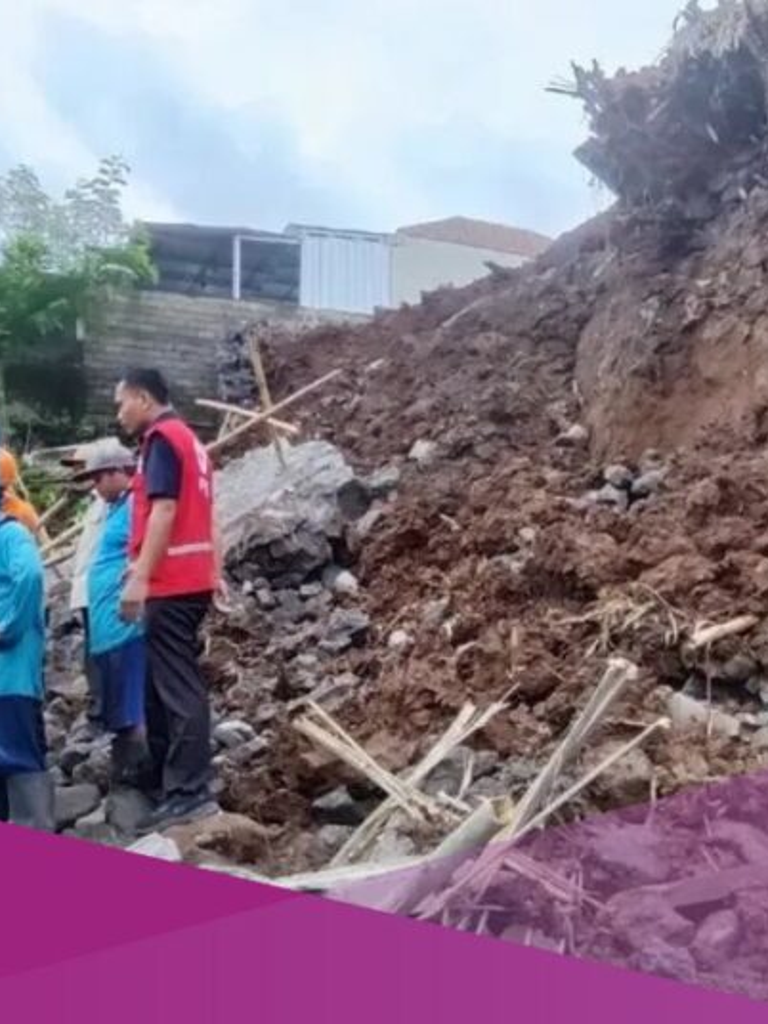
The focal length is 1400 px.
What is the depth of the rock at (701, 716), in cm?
326.6
